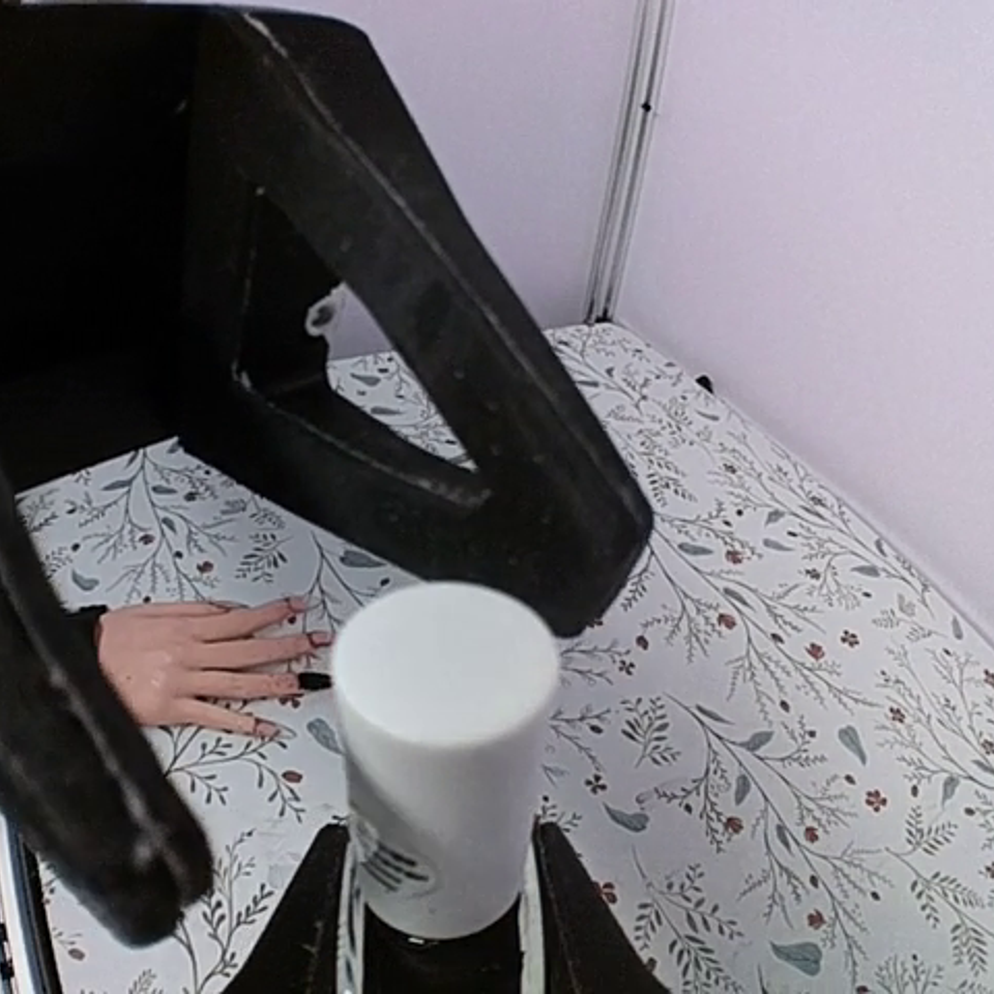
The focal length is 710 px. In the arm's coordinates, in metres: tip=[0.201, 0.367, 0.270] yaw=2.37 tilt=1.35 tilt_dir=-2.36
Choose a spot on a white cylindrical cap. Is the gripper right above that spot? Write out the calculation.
White cylindrical cap: at (444, 667)
Where the gripper would land: below the picture
Offset right in the picture ≈ -0.004 m
Offset up in the picture ≈ -0.014 m, ignoring height (the point only appears above the landing spot because of the viewpoint)
Picture right, in the arm's axes = (cos(yaw), sin(yaw)) = (cos(2.37), sin(2.37)) = (-0.717, 0.697)
Picture up, in the arm's axes = (-sin(yaw), cos(yaw)) = (-0.697, -0.717)
Move = offset right * picture right + offset up * picture up = -0.004 * (-0.717, 0.697) + (-0.014) * (-0.697, -0.717) = (0.013, 0.007) m
Target = tip + move = (0.201, 0.367) + (0.013, 0.007) = (0.214, 0.374) m
Distance to move = sqrt(0.013^2 + 0.007^2) = 0.015 m
Lined up (within 0.02 m)? 0.015 < 0.02, so yes
